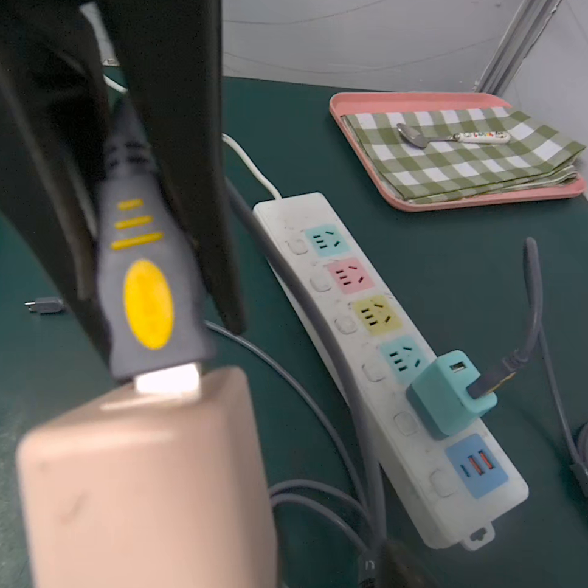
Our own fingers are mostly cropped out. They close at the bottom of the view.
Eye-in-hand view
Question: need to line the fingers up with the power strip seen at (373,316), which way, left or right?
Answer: right

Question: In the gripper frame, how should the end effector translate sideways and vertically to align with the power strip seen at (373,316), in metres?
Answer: 0.105 metres to the right, 0.052 metres down

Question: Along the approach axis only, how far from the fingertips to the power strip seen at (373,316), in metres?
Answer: 0.255 metres

